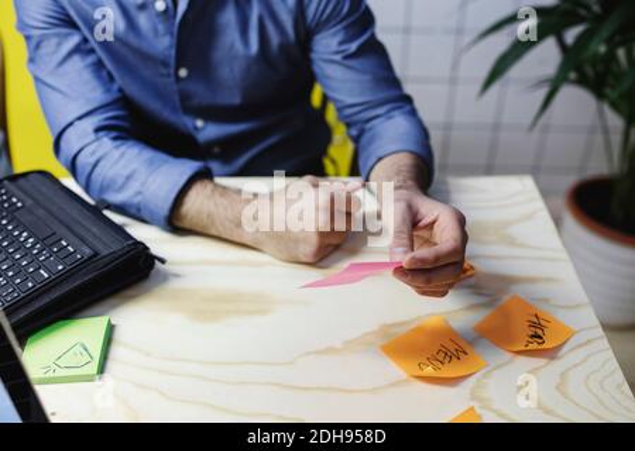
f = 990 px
(1) Estimate, in the real 3D scene, the distance from the pink sticky note located at (x=354, y=274) to the yellow sticky note located at (x=433, y=351).
A: 6.5 in
B: 3.9 in
Solution: B
(2) Could you estimate how far the pink sticky note located at (x=354, y=274) is from the camera?
A: 16.6 in
B: 34.6 in
C: 149.5 in
D: 71.9 in
Solution: B
(3) real length of the green sticky note located at (x=68, y=351)?
A: 3.0 in
B: 5.2 in
Solution: A
